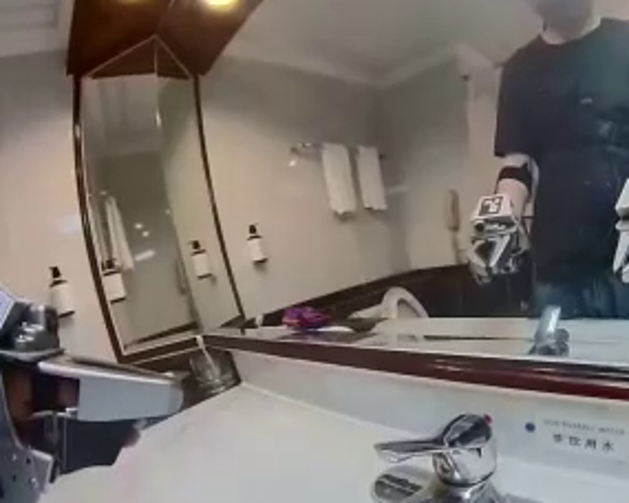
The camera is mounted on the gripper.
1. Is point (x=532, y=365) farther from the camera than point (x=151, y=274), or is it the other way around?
Point (x=151, y=274).
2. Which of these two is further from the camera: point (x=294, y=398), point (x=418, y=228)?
Point (x=418, y=228).
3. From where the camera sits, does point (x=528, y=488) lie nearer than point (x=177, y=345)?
Yep.
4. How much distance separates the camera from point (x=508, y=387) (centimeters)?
27 centimetres.
